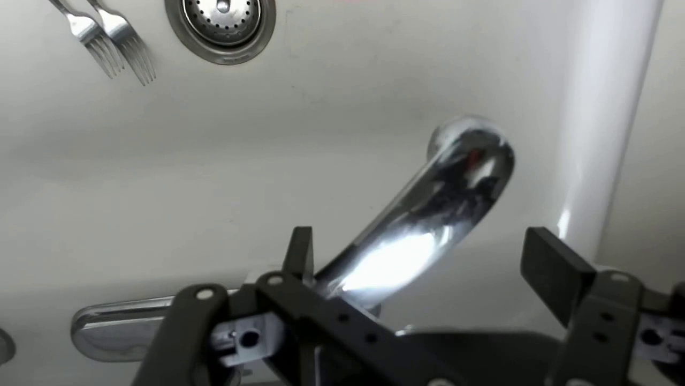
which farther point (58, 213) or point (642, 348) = Point (58, 213).
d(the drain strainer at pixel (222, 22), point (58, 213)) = 28.9 centimeters.
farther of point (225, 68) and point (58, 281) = Point (225, 68).
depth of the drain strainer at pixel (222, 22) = 42.7 centimeters.
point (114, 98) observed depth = 44.1 centimeters.
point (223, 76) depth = 44.5 centimeters.
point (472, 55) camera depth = 44.7 centimeters.
